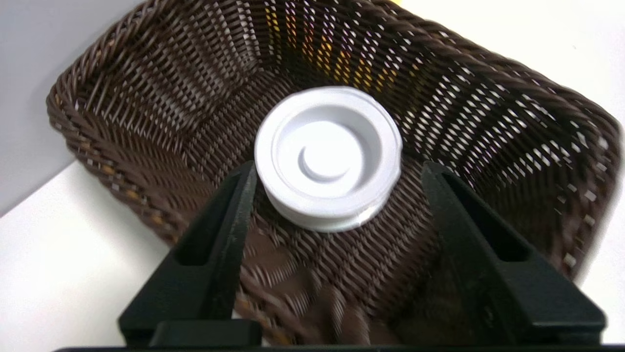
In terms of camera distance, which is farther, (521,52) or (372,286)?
(521,52)

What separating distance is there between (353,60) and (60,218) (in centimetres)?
29.3

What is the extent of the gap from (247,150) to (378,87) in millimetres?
128

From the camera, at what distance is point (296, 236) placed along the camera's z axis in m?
0.259

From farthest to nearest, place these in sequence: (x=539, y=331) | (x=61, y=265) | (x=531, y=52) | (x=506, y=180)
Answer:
(x=531, y=52)
(x=61, y=265)
(x=506, y=180)
(x=539, y=331)

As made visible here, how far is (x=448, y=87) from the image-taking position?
0.761 ft

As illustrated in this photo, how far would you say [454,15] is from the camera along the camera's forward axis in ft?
1.206

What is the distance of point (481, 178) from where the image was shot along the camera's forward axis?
0.251 meters

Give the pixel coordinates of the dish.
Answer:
(327, 156)

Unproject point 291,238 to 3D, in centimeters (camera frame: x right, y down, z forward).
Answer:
(-1.4, 5.3, 25.9)

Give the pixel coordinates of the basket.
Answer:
(512,146)

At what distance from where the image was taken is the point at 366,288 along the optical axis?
0.245 metres

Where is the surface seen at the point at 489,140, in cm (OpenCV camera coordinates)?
(13.4, -2.5, 23.4)

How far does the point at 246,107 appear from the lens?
0.303 meters

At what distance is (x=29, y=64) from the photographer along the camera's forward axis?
0.765 ft

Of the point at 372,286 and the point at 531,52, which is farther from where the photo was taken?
the point at 531,52

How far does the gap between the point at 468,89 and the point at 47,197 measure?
0.366 m

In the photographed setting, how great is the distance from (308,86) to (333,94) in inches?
2.53

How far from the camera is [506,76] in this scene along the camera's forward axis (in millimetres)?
202
